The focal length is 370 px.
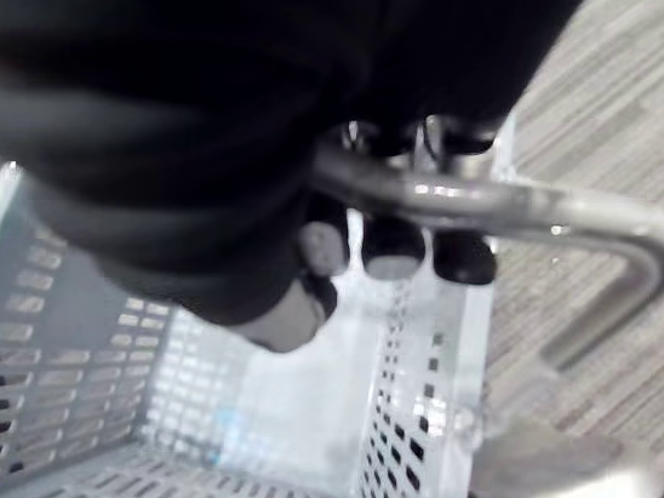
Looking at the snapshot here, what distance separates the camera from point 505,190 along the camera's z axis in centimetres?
8.2

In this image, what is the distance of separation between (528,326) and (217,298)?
1.676 feet

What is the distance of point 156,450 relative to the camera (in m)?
0.333

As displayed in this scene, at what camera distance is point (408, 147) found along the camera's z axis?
0.089 m

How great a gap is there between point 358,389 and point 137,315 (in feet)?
0.714

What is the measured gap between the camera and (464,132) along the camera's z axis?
0.091 meters

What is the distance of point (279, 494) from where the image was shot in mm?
300

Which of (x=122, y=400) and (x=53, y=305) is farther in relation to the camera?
(x=122, y=400)

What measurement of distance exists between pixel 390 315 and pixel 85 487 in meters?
0.276

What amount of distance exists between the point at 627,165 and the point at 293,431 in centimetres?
56.3

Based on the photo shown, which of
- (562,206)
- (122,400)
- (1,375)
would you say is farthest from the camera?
(122,400)

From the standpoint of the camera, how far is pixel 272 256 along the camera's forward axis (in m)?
0.073

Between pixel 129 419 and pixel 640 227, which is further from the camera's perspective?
pixel 129 419

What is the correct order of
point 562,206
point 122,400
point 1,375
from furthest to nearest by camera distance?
point 122,400
point 1,375
point 562,206

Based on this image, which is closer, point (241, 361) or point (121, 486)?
point (121, 486)

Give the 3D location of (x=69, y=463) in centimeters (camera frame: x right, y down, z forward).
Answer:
(-20.0, 16.4, 26.5)

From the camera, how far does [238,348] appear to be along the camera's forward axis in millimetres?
371

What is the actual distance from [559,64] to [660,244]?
62.2 cm

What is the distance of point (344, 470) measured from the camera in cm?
32.9

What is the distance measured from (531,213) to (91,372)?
12.73 inches

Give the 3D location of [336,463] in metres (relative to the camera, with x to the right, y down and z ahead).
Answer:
(0.004, 0.202, 0.331)

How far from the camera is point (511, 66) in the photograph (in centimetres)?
6.5

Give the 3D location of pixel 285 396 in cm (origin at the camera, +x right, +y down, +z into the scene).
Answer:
(-4.6, 14.7, 35.4)
